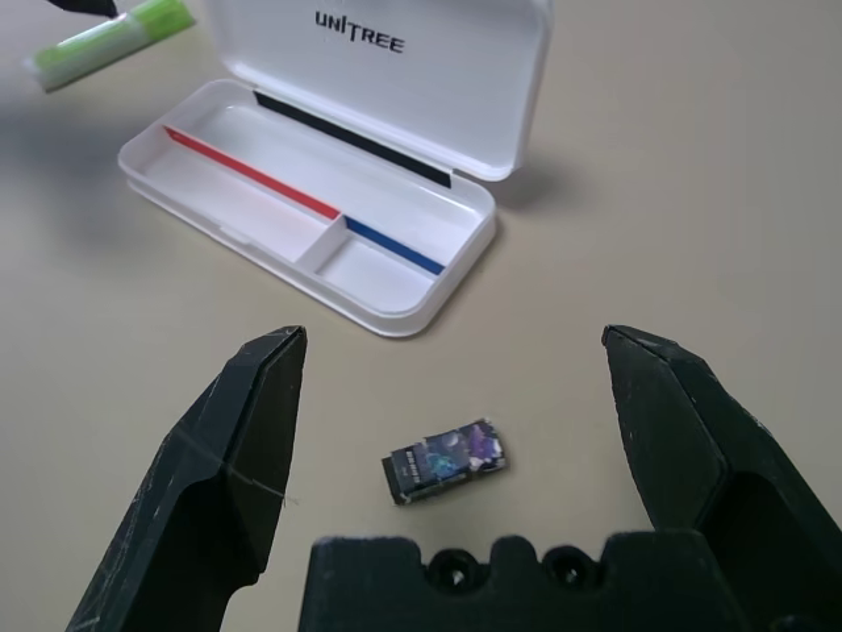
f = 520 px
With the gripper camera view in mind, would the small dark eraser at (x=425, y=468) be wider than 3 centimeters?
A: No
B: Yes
A
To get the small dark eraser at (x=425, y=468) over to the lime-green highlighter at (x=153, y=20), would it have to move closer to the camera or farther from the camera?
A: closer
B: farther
B
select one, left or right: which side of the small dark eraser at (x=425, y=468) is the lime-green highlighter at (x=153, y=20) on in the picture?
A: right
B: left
B
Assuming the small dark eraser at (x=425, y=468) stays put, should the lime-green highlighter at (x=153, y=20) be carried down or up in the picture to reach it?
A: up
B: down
B
